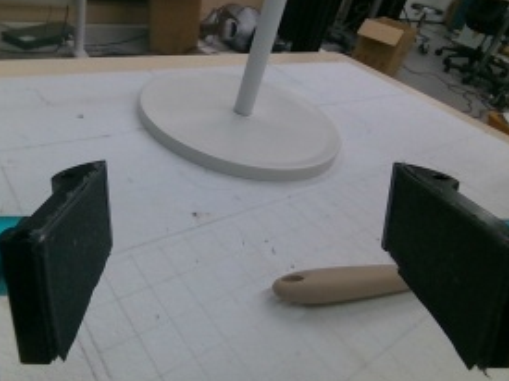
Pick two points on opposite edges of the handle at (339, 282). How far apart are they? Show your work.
Physical size ≈ 2.0 cm
Endpoints: (338, 266), (341, 301)
Size in the image = sqrt((341 - 338)^2 + (301 - 266)^2) = 35 px
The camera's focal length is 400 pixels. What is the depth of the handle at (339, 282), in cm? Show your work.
Distance from the camera = focal length * physical size / size in the image = 400 * 2.0 / 35 = 22.9 cm
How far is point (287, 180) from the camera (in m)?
0.347
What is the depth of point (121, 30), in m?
2.640
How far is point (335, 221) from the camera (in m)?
0.314
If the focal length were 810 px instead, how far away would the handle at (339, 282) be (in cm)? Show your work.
Distance from the camera = focal length * physical size / size in the image = 810 * 2.0 / 35 = 46.3 cm
